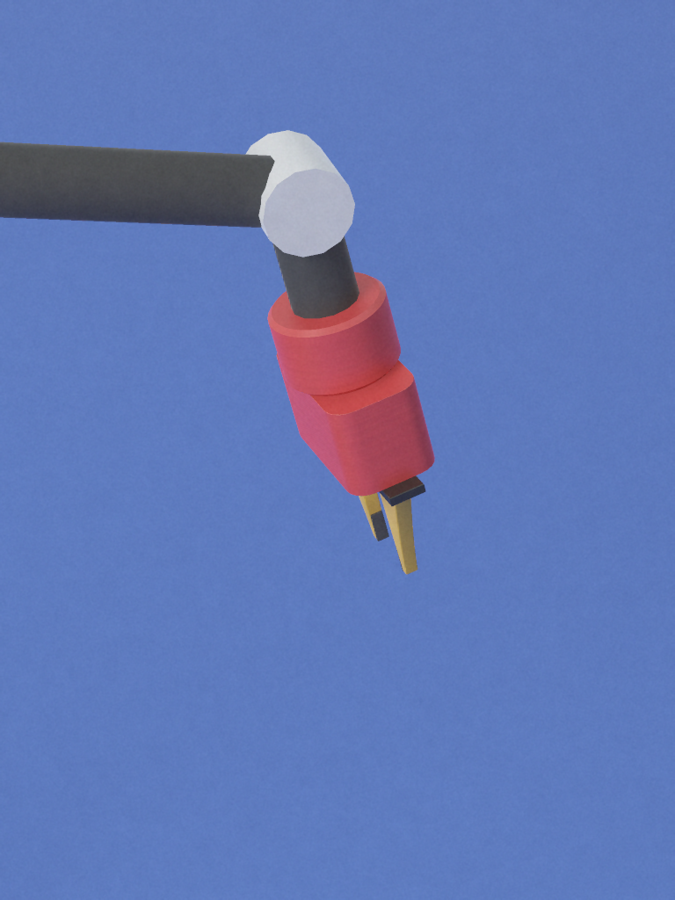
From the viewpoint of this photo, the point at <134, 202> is 1.22m away.
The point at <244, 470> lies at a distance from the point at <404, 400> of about 0.87m.
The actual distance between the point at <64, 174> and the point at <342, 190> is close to 0.15m.
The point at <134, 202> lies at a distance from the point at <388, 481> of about 0.22m.
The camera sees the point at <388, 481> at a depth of 1.31m.
